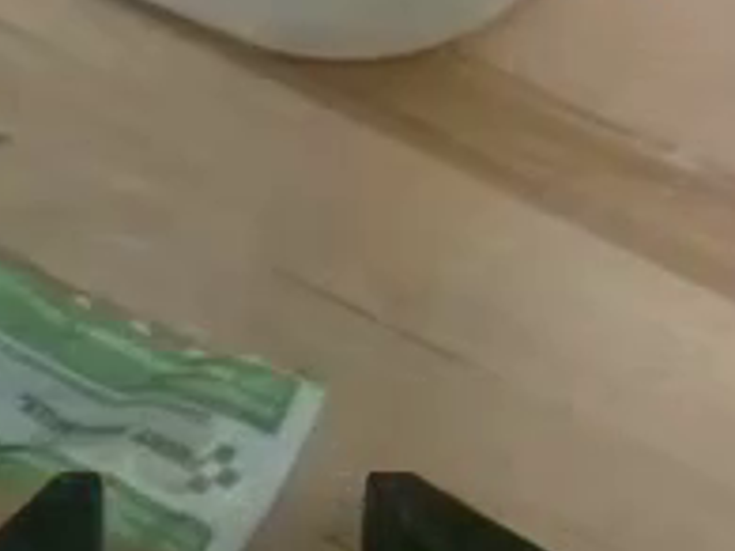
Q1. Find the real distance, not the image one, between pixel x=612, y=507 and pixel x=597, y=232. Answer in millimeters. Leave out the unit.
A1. 24

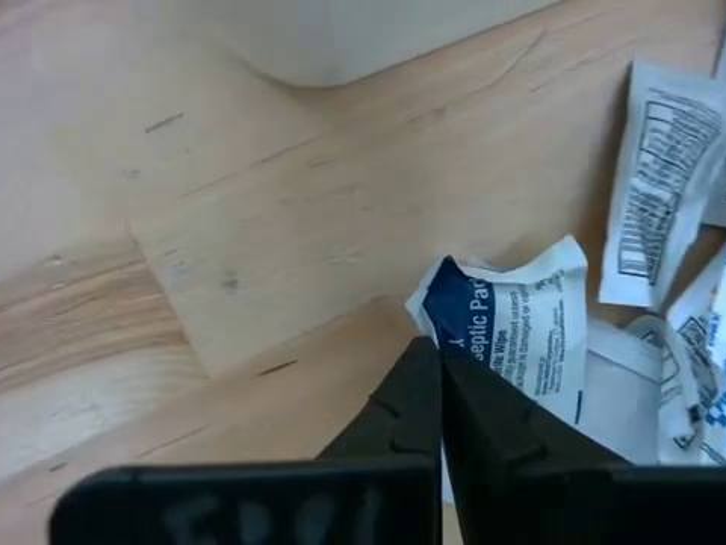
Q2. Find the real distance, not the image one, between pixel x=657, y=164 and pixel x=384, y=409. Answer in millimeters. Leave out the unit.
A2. 92

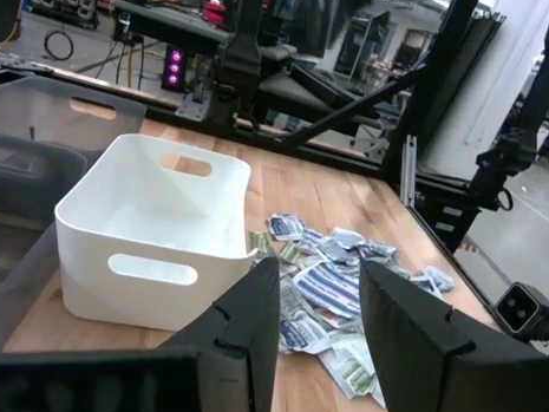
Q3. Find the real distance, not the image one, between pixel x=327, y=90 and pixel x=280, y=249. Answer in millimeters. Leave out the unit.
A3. 684

